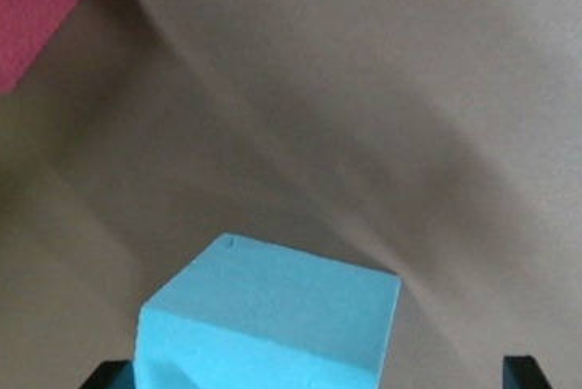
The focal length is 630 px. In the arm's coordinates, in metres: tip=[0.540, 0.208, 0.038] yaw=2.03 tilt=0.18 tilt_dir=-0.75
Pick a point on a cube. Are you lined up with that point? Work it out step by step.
Cube: pixel (265, 381)
Where the gripper would land: (320, 365)
Error right in the picture ≈ -0.008 m
Error up in the picture ≈ 0.007 m (measured in the arm's xy plane; from this camera angle, the point appears below the landing spot)
Picture right, in the arm's axes = (cos(yaw), sin(yaw)) = (cos(2.03), sin(2.03)) = (-0.443, 0.896)
Picture up, in the arm's axes = (-sin(yaw), cos(yaw)) = (-0.896, -0.443)
Move = error right · picture right + error up · picture up = -0.008 · (-0.443, 0.896) + 0.007 · (-0.896, -0.443) = (-0.003, -0.010) m
Goal = tip + move = (0.540, 0.208) + (-0.003, -0.010) = (0.537, 0.198) m
Distance to move = √((-0.003)² + (-0.010)²) = 0.010 m
Lined up (within 0.02 m)? 0.010 < 0.02, so yes
